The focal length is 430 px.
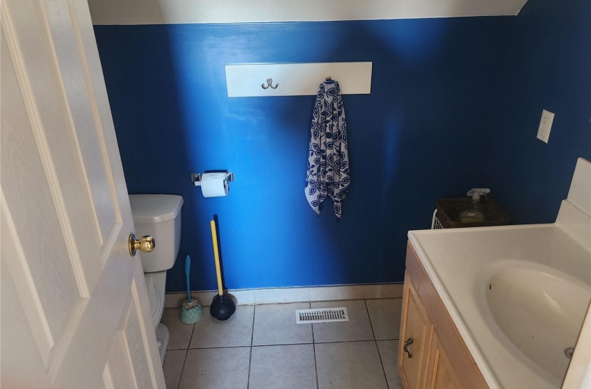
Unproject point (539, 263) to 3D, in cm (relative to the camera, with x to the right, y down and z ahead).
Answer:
(74, 21, 130)

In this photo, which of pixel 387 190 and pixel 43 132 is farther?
pixel 387 190

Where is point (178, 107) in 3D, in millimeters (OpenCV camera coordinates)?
(-530, -395, 1934)

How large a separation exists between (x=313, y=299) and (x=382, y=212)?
0.64 m

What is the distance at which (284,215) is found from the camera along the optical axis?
219 centimetres

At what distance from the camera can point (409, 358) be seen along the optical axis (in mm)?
1646

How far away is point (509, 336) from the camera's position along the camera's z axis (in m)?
1.17

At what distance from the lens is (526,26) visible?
1.73 m

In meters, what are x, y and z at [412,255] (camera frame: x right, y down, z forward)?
(0.41, 0.21, 1.49)

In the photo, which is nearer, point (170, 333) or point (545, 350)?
point (545, 350)

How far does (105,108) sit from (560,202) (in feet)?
4.89

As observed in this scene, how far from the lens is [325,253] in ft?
7.53

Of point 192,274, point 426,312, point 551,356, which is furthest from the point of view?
point 192,274

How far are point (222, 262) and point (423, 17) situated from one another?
1.53 meters

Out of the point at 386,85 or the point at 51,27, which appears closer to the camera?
the point at 51,27

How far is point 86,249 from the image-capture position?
0.85 m

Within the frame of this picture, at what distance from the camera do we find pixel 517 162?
5.94ft

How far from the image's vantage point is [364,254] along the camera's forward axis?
2.31 m

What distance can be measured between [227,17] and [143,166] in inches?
31.5

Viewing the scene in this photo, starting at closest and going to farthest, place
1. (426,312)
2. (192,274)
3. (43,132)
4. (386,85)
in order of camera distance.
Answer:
(43,132) < (426,312) < (386,85) < (192,274)

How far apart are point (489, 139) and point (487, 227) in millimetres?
722

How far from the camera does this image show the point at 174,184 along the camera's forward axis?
209 centimetres

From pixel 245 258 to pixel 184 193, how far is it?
0.48 metres
